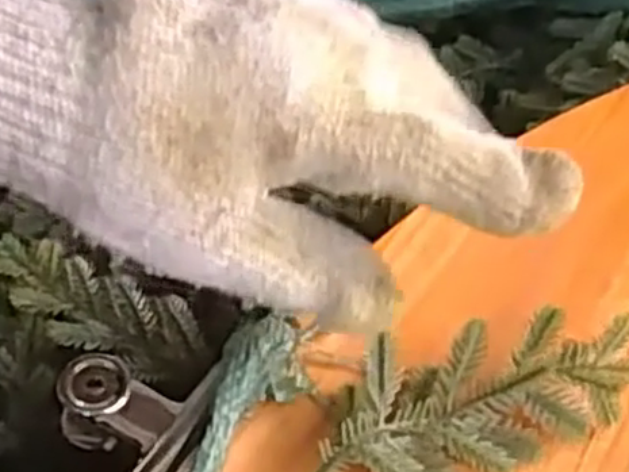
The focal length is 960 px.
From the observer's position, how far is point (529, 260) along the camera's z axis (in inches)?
14.30

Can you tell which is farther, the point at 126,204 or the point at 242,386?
the point at 242,386

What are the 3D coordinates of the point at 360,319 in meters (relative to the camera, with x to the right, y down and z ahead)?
(0.013, 0.024, 0.268)

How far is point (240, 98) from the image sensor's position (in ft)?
0.772

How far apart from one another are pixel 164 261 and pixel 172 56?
0.054 meters

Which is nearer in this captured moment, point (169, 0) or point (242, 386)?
point (169, 0)

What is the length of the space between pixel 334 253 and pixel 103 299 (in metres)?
0.184

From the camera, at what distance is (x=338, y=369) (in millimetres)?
318

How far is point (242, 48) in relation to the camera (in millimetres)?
239

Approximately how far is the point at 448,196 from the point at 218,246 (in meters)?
0.062

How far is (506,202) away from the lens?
0.260 metres

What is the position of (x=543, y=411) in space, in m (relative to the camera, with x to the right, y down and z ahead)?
(0.071, 0.055, 0.299)

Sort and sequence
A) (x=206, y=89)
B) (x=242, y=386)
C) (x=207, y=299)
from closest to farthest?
(x=206, y=89) → (x=242, y=386) → (x=207, y=299)

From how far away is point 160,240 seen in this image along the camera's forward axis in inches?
9.73

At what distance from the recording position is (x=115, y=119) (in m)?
0.234

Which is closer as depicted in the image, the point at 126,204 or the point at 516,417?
the point at 126,204

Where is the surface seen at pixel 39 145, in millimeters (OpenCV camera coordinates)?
(-69, -23, 239)

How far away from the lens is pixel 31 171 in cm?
24.4

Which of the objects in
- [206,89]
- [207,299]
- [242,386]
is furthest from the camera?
[207,299]

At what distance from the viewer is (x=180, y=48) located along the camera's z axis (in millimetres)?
238

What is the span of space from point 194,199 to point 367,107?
0.050 m

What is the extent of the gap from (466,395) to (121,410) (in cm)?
10.9

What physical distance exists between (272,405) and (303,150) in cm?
9.7
